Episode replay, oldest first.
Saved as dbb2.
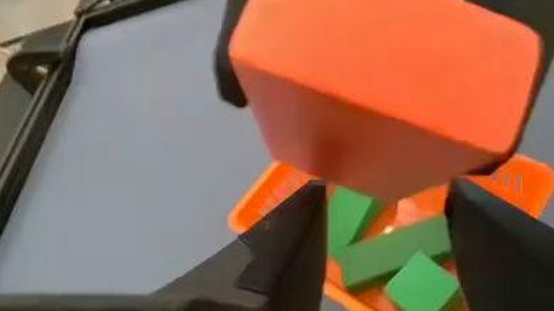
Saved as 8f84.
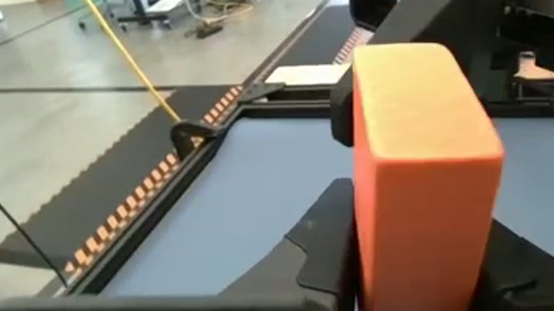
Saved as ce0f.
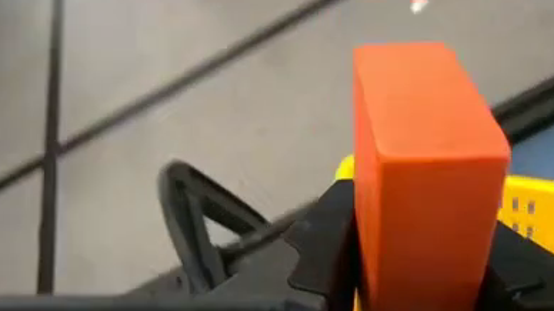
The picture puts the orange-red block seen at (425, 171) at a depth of 5.6 cm.
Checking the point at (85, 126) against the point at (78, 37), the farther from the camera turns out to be the point at (78, 37).
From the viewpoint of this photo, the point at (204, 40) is 175.7 cm away.
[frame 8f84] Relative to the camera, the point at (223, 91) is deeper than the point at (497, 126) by 232.5 cm.
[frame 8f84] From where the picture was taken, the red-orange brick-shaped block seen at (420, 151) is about 5.4 cm away.
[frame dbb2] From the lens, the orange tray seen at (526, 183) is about 22.9 cm away.
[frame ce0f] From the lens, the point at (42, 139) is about 194.6 cm away.
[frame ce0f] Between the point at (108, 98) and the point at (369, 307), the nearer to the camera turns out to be the point at (369, 307).
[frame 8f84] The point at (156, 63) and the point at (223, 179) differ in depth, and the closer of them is the point at (223, 179).
